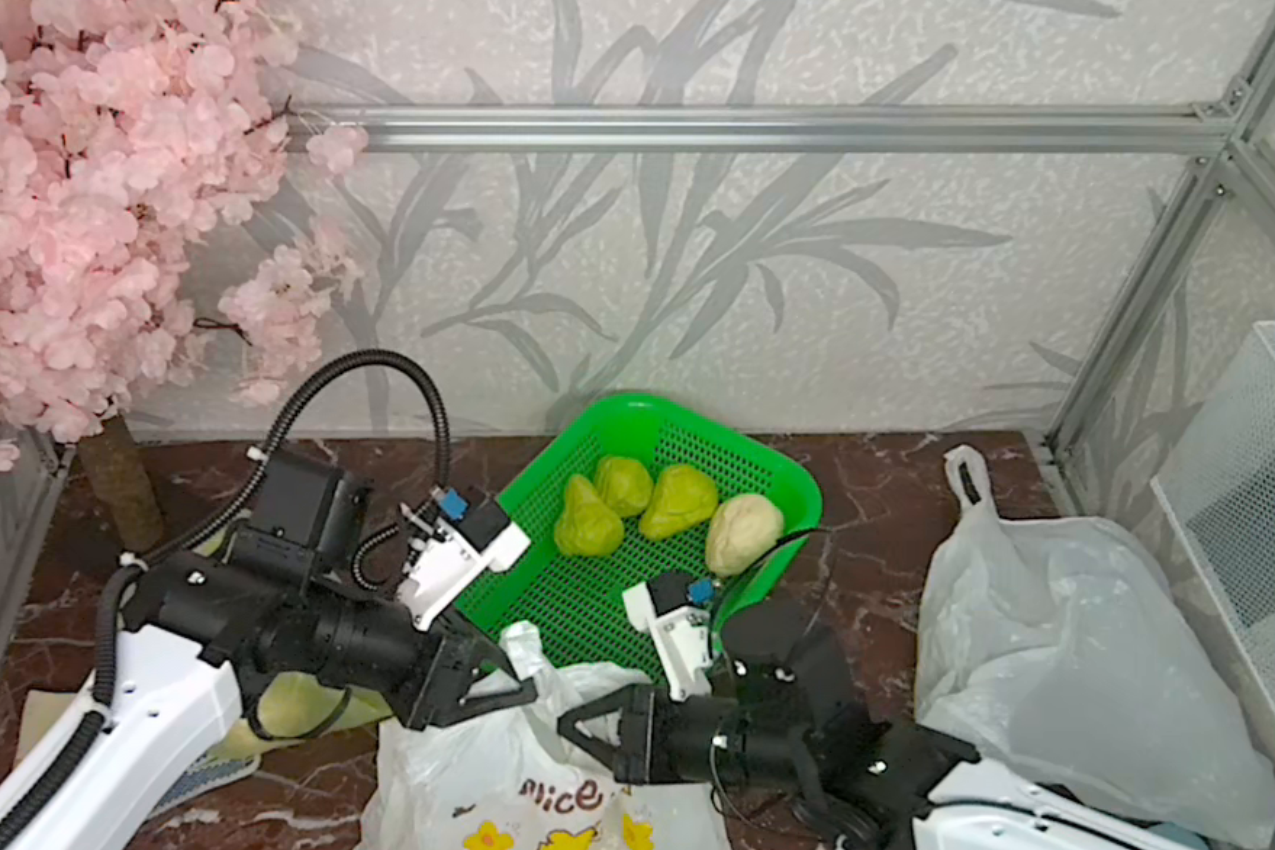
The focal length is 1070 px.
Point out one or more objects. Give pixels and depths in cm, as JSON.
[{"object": "white plastic bag", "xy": [1075, 634], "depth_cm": 98.1}, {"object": "green pear with stem", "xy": [585, 528], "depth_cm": 107.1}]
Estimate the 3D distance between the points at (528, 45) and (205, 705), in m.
0.672
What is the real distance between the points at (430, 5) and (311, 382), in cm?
45.3
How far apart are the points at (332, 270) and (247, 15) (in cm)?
19.7
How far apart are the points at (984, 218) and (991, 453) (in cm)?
28.1
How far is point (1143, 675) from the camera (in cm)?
94.9
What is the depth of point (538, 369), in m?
1.203
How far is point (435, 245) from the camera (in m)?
1.087
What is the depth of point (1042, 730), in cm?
93.2
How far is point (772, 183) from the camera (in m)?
1.037
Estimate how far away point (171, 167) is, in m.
0.742
